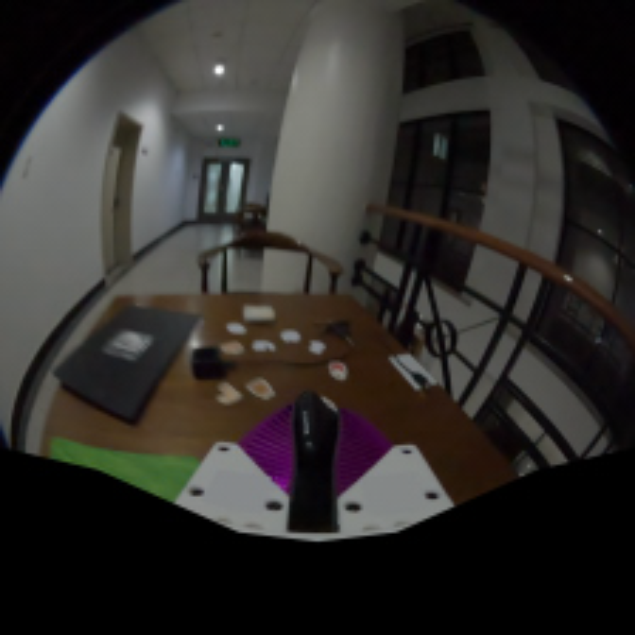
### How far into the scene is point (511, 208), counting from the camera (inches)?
about 95.1in

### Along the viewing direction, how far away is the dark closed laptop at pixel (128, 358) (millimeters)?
about 319mm

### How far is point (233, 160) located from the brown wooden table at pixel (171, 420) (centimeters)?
about 703.5cm

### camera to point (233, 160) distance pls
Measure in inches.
about 212.8in

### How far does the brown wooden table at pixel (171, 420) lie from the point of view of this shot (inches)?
about 10.3in

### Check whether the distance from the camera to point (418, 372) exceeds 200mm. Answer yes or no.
yes

